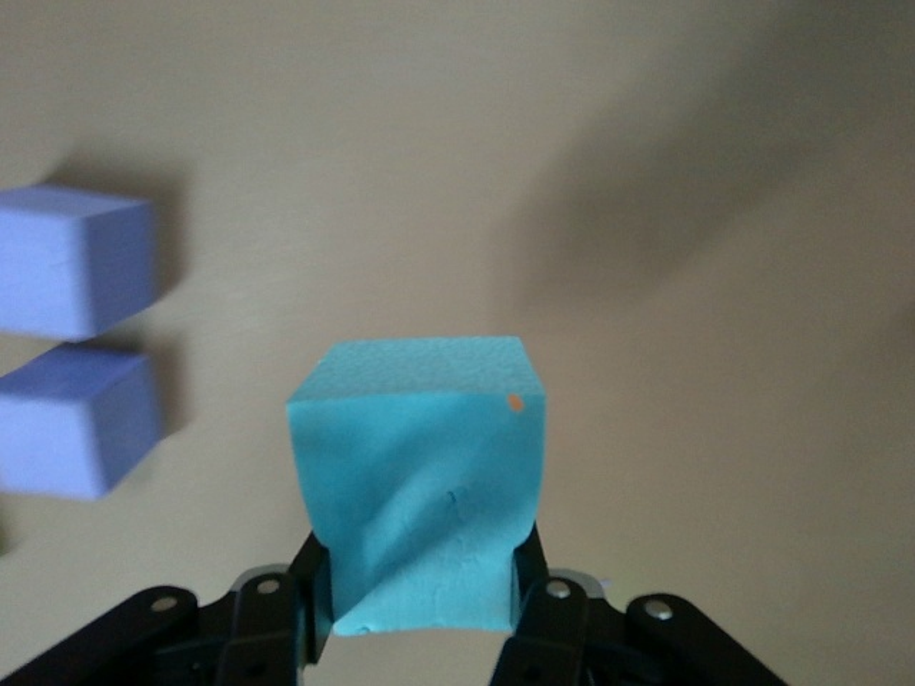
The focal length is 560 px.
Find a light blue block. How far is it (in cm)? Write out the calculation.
Position in the image: (418, 435)
Edges: (303, 489), (540, 482)
Span in the image = √((540 - 303)² + (489 - 482)²) = 237 px
Actual span ≈ 5.4 cm
Distance from the camera = focal length × actual span / span in the image = 560 × 5.4 / 237 = 12.8 cm
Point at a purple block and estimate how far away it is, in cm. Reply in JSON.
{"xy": [80, 422], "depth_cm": 28.2}
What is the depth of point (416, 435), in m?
0.12
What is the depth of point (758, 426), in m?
0.33
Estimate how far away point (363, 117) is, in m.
0.28
